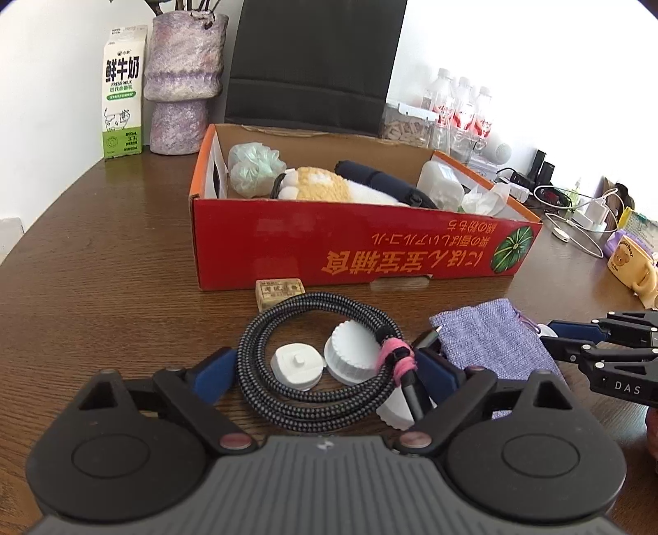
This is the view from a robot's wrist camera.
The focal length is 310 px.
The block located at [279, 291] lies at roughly 0.199 m from the camera.
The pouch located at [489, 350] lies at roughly 0.191 m from the camera.
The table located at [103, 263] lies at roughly 0.204 m from the camera.
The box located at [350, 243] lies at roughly 0.207 m from the camera.
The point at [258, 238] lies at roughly 0.184 m from the camera.
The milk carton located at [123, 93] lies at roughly 0.346 m from the camera.
